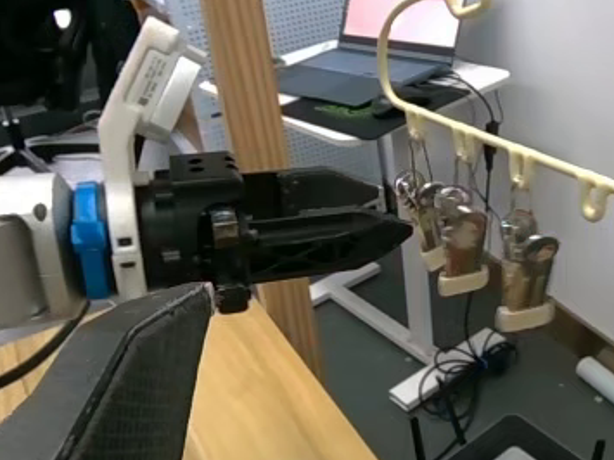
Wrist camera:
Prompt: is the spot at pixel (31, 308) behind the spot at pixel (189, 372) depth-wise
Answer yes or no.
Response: yes

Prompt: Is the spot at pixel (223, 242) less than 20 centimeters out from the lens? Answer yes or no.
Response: no

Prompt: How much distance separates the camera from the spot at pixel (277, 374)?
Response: approx. 55.3 centimeters

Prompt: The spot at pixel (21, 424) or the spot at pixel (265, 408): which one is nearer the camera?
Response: the spot at pixel (21, 424)

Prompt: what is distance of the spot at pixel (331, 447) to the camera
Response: approx. 47.6 centimeters

